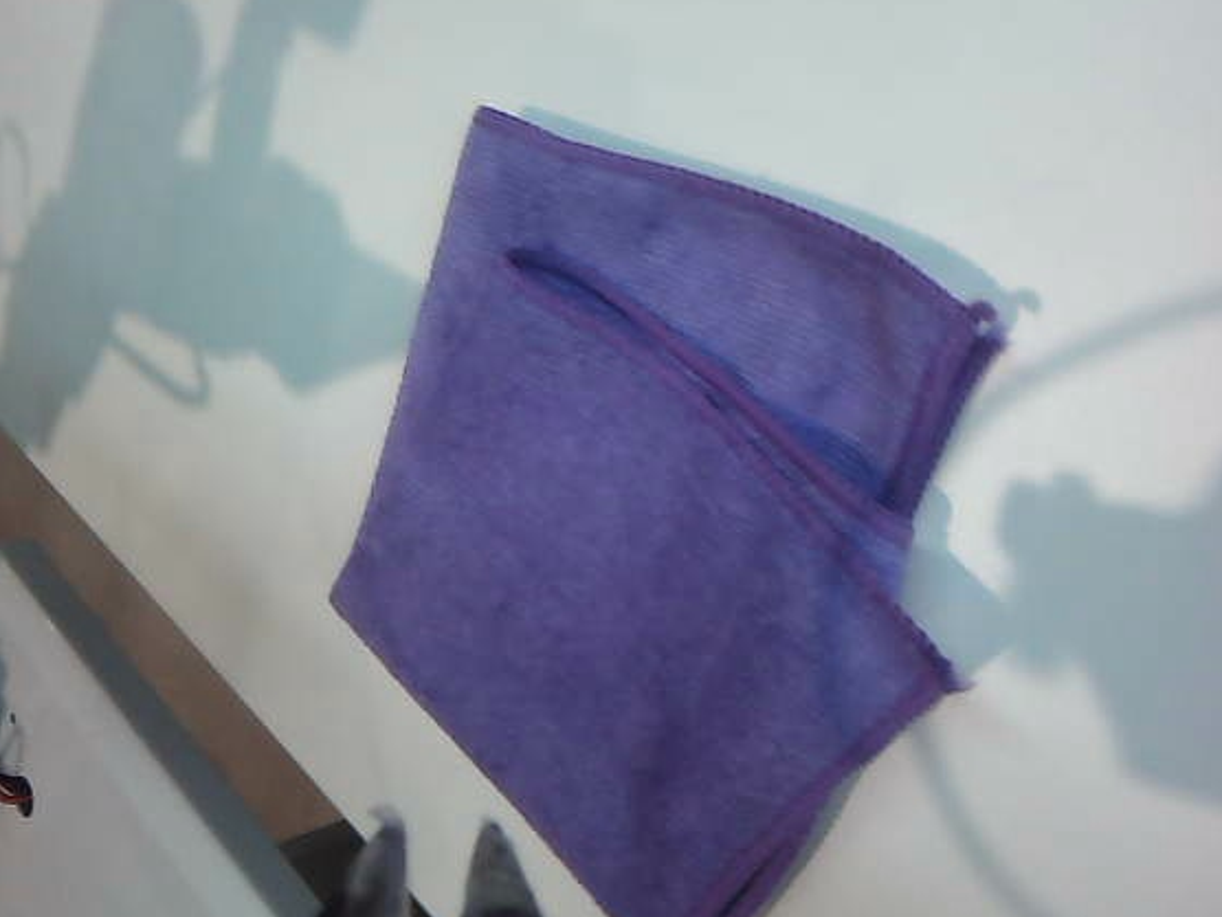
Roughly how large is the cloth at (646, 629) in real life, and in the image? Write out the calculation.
Actual size ≈ 17.2 cm
Opposite edges: (575, 874), (774, 197)
Size in the image = √((774 − 575)² + (874 − 197)²) = 706 px
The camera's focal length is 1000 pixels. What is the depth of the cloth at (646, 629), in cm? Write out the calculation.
Depth = focal length × actual size ÷ size in the image = 1000 × 17.2 ÷ 706 = 24.4 cm
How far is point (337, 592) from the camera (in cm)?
30.9
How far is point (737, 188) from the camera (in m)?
0.224
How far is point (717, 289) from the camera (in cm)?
22.8
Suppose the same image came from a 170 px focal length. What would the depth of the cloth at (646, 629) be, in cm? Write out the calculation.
Depth = focal length × actual size ÷ size in the image = 170 × 17.2 ÷ 706 = 4.1 cm
